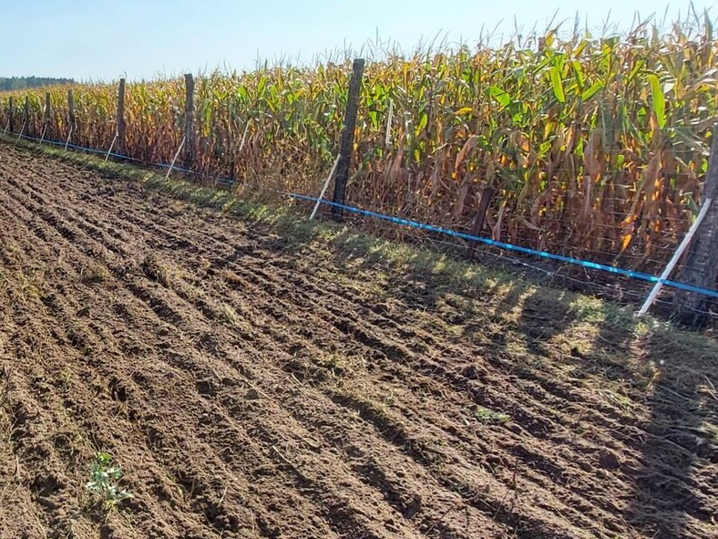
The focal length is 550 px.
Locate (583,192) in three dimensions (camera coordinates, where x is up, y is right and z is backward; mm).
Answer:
(652, 1904, -4777)

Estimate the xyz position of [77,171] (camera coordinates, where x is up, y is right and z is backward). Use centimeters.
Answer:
(208, -600, -1161)

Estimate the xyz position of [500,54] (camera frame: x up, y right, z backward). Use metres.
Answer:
(2.20, 1.45, -5.73)

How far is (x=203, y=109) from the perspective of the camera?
10301 mm

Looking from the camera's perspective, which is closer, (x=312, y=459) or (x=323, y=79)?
(x=312, y=459)

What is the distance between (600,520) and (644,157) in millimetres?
3128

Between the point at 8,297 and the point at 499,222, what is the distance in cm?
441

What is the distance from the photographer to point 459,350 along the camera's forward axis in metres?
3.62

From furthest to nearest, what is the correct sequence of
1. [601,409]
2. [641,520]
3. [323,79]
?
[323,79] > [601,409] > [641,520]

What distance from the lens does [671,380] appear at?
124 inches

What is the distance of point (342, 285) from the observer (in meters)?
4.80

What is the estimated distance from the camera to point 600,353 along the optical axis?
348 centimetres

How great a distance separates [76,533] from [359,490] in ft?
3.97

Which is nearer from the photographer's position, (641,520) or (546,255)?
(641,520)

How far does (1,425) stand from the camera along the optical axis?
298 centimetres

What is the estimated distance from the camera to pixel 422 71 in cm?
638

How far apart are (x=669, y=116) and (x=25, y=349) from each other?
5036mm

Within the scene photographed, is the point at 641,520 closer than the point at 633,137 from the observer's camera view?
Yes

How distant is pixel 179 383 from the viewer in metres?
3.31

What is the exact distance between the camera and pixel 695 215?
3.99 m

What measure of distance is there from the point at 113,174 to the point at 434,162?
7.71m

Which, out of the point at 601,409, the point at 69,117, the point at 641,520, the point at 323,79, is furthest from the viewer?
the point at 69,117

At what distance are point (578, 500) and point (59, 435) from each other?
2582 millimetres
